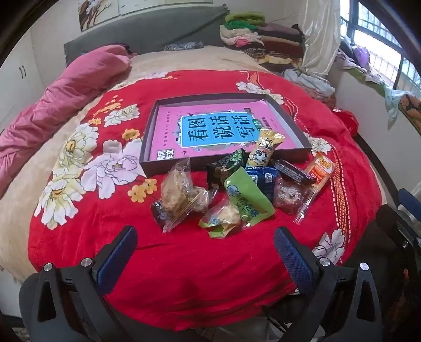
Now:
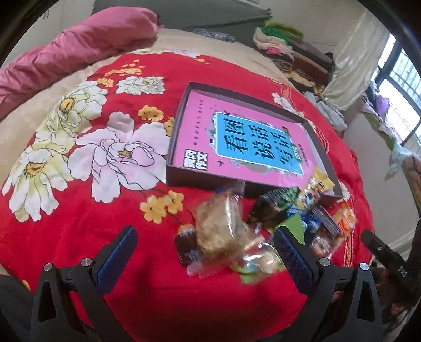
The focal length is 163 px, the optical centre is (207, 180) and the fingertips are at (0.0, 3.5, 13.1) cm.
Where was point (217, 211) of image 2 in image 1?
[169, 179]
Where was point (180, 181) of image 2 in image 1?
[153, 171]
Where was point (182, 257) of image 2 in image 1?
[156, 220]
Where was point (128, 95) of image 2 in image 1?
[113, 126]
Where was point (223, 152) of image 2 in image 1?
[187, 144]
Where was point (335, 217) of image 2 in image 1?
[308, 168]
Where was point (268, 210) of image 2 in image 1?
[217, 173]
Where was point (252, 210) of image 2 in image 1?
[207, 177]
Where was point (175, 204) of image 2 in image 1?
[150, 186]
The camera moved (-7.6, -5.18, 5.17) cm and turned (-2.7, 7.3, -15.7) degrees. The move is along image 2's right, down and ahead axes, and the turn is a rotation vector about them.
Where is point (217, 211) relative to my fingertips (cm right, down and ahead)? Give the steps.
In image 1: (169, 179)
Lens distortion: small
Without the rotation = (169, 179) rotated by (2.7, -7.3, 15.7) degrees = (149, 158)
Disparity in x = 149 − 217 = -68 px
Pixels from centre = 149 − 207 = -58 px
Depth = (focal length × move right − pixels from centre × move ahead) / disparity = (163 × (-7.6) − (-58) × 5.17) / (-68) = (-1238.8 − (-299.86)) / (-68) = -938.94 / (-68) = 13.8 cm
Right of the camera = (x − centre x) × depth / focal length = (217 − 207) × 13.8 / 163 = 0.8 cm
Down from the camera = (y − centre y) × depth / focal length = (211 − 180) × 13.8 / 163 = 2.6 cm
From the fingertips = (right, down, depth) − fingertips = (0.8, 2.6, 13.8) − (0.0, 3.5, 13.1) = (0.8, -0.9, 0.7) cm
Would closing now pinch that exact spot? maybe
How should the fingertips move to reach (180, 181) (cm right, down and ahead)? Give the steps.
In image 1: (153, 171)
Lens distortion: too large to triangulate
Depth by eye ≈ 17.8 cm
Right of the camera = (x − centre x) × depth / focal length = (180 − 207) × 17.8 / 163 = -2.9 cm
Down from the camera = (y − centre y) × depth / focal length = (181 − 180) × 17.8 / 163 = 0.1 cm
From the fingertips = (right, down, depth) − fingertips = (-2.9, 0.1, 17.8) − (0.0, 3.5, 13.1) = (-2.9, -3.4, 4.7) cm
Would closing now pinch that exact spot? no
